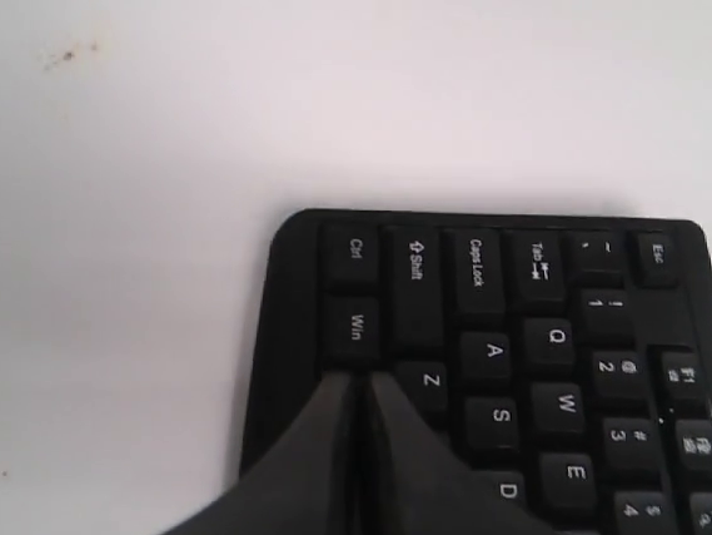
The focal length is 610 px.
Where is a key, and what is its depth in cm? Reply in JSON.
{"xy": [417, 312], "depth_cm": 18.2}
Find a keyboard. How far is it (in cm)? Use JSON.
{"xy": [558, 345], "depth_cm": 18.1}
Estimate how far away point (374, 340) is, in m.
0.178
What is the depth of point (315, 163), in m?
0.221
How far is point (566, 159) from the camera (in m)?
0.232
